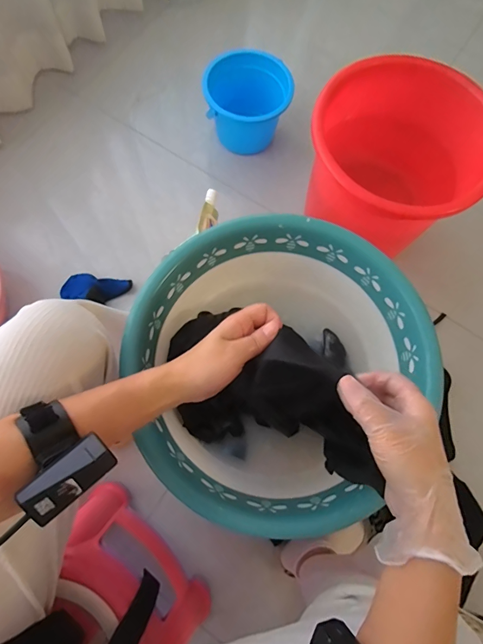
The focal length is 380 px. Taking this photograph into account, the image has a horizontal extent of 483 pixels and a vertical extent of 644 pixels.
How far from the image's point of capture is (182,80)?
1.262m

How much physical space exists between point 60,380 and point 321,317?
36.0 cm

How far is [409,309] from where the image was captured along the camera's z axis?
18.88 inches

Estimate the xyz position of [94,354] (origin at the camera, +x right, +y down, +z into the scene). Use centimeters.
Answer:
(-14.5, 3.2, 38.0)

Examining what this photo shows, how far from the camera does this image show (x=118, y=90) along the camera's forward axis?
1.006 meters

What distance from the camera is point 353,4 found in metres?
1.447

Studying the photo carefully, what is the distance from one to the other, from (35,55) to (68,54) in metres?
0.101

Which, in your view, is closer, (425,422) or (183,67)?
(425,422)

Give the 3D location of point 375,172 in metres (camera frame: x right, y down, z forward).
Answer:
(0.289, -0.322, 0.831)

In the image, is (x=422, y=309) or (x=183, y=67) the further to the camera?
(x=183, y=67)

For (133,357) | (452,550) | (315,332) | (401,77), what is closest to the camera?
(452,550)

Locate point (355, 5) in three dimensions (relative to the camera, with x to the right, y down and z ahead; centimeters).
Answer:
(43.1, -119.4, 144.9)

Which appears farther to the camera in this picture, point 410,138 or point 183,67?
point 183,67

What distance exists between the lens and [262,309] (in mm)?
386

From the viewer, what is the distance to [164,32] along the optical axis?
1184 millimetres

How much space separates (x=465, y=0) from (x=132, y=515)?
1957mm

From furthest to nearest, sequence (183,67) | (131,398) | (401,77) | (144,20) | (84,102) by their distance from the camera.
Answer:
1. (183,67)
2. (144,20)
3. (84,102)
4. (401,77)
5. (131,398)

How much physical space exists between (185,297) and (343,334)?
0.770 feet

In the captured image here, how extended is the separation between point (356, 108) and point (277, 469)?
692 mm

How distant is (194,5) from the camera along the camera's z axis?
120.6 cm

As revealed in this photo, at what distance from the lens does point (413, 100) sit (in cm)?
73.2

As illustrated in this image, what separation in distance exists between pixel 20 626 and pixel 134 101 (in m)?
1.090

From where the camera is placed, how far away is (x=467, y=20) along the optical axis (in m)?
1.439
